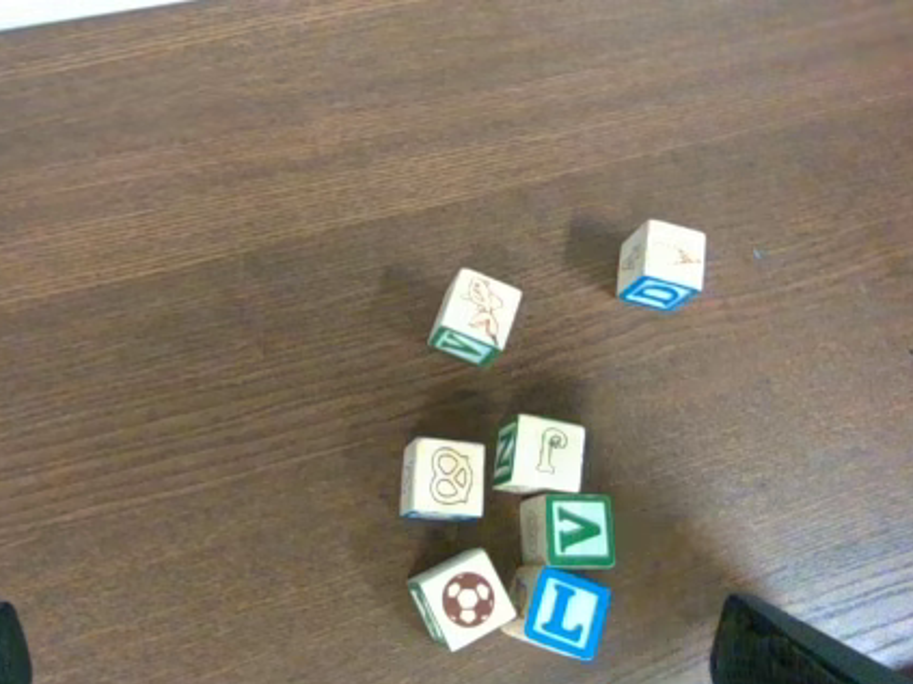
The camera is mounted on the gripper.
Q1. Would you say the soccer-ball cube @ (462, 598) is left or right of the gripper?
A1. Right

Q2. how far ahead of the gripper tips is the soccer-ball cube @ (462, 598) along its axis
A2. 143 mm

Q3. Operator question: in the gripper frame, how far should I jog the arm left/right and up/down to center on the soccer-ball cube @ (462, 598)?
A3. Right: 35 mm; down: 124 mm

